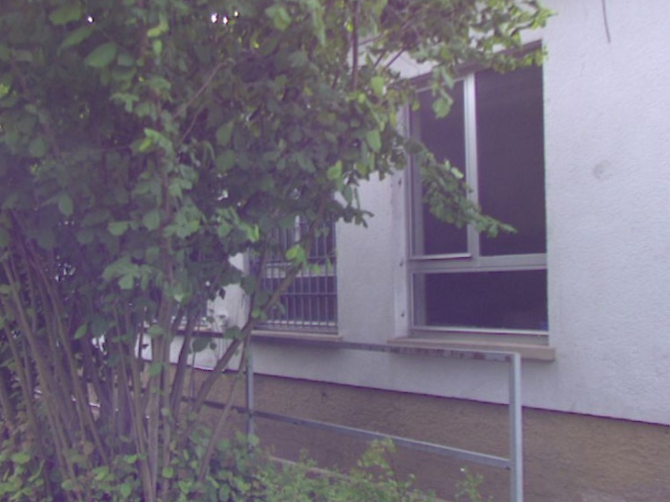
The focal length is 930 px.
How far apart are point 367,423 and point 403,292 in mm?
1306

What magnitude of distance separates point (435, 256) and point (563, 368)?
5.29 ft

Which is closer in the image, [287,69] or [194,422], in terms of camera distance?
[287,69]

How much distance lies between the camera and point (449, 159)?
6.13m

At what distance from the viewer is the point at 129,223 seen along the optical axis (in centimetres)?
378

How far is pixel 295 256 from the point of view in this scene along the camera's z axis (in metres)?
4.47

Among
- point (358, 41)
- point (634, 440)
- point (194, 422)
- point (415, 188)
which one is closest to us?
point (358, 41)

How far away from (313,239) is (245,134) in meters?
0.63

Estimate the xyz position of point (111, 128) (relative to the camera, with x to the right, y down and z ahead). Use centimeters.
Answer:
(-105, -55, 425)

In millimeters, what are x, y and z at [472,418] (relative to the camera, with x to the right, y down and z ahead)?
(1088, 1324, 7764)

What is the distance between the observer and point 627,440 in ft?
22.0

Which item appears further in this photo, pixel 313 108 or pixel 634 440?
pixel 634 440

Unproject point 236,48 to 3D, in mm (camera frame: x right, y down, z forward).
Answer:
(-469, -913, 4317)

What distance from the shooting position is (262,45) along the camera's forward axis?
399 cm

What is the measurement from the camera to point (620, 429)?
677 cm

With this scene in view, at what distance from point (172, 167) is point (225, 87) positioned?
545 millimetres

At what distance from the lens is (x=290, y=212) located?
4.50 m

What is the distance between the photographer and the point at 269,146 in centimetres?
456

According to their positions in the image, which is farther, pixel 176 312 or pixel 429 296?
pixel 429 296

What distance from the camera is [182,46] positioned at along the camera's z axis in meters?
3.69

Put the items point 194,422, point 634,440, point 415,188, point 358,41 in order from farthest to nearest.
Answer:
1. point 194,422
2. point 415,188
3. point 634,440
4. point 358,41

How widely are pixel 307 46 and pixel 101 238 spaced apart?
1.37m

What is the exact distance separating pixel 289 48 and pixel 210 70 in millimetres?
596
